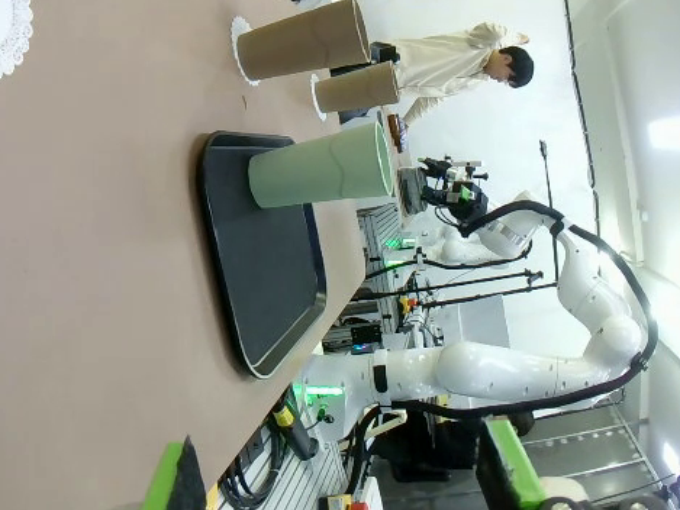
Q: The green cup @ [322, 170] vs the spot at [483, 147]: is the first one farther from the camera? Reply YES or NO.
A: NO
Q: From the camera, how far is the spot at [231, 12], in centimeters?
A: 64.9 centimeters
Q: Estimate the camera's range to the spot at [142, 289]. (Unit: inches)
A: 14.8 inches
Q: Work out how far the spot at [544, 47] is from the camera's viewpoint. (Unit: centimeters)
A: 323.2 centimeters
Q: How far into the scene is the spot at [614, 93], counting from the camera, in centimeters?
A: 382.9 centimeters
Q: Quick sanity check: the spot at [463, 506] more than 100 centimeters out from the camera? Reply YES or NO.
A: YES
